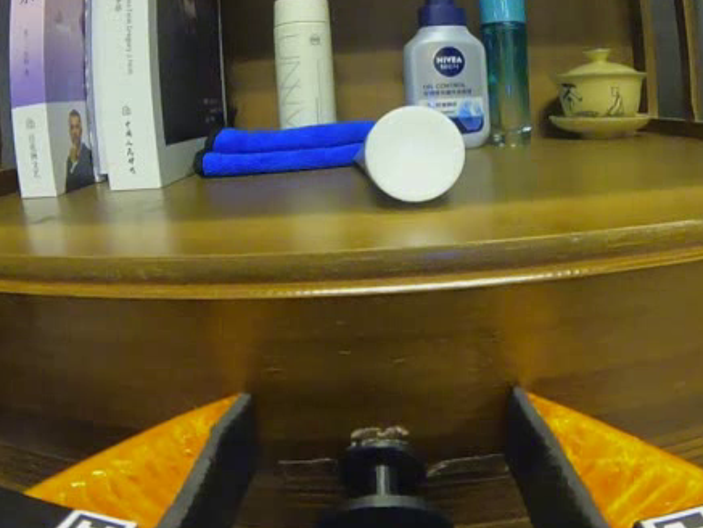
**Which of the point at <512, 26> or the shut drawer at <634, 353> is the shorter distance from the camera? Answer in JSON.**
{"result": "shut drawer at <634, 353>"}

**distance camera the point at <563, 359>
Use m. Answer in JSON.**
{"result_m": 0.146}

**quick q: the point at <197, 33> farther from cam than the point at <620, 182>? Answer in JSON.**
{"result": true}

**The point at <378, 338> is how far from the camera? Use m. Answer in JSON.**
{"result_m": 0.146}

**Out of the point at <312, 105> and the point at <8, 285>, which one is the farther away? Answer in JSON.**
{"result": "point at <312, 105>"}

